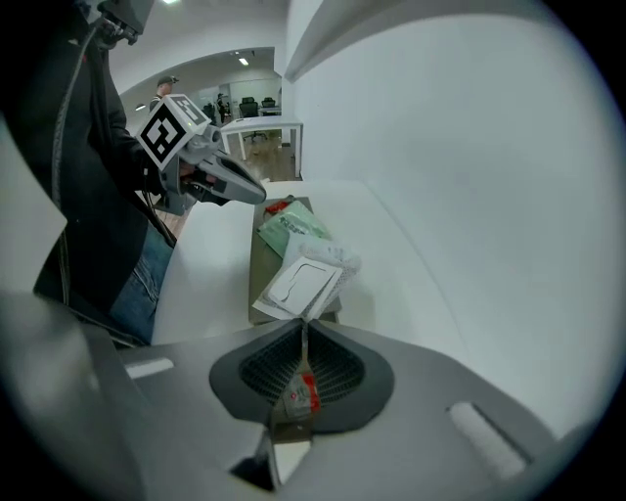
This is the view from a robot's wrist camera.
Please tell me the depth of the spot at pixel (x=291, y=153) as seen from the camera.
Answer: approximately 2.78 m
what depth is the spot at pixel (x=424, y=222) at
Answer: approximately 0.30 m
The spot at pixel (x=279, y=173) closer than 1.1 m to the lens?
Answer: no
What's the z-distance of the spot at pixel (x=233, y=147) from the camera?
Answer: approximately 2.90 m
What's the straight distance from the spot at pixel (x=194, y=161) over to the spot at pixel (x=273, y=138)?
Answer: approximately 4.44 m
What depth does the camera see the spot at pixel (x=194, y=161) at?
Answer: approximately 0.15 m
how far away is the spot at pixel (x=273, y=138) from the camera in this shot
Answer: approximately 3.46 m
I need the actual distance from the spot at pixel (x=279, y=173) to the spot at pixel (x=291, y=153), not the on-screen one.
Answer: approximately 1.00 m
